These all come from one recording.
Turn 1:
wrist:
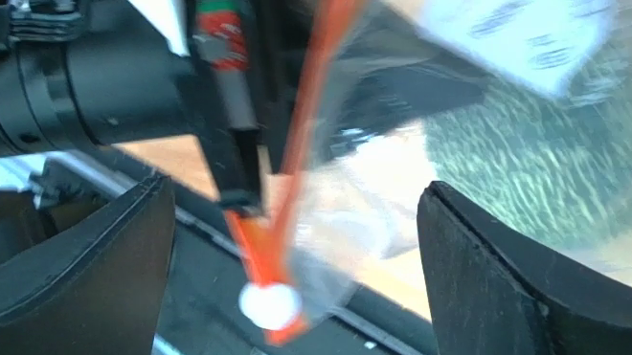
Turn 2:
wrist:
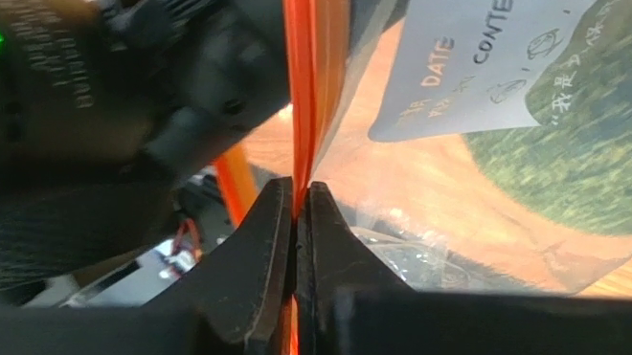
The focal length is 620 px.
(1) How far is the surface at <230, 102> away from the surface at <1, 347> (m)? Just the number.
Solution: 0.128
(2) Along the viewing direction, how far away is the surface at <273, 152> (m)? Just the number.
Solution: 0.503
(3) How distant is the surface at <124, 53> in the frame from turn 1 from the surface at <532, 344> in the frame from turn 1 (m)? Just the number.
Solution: 0.133
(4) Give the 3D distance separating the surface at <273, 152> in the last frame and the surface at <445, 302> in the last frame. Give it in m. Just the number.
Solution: 0.471
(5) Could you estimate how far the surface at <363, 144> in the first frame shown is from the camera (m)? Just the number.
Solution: 0.233
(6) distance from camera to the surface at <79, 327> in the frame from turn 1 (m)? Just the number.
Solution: 0.087
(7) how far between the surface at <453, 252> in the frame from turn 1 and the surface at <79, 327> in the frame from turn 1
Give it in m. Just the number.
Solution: 0.065
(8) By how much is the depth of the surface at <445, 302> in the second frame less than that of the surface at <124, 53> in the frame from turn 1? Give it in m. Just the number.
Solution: 0.133
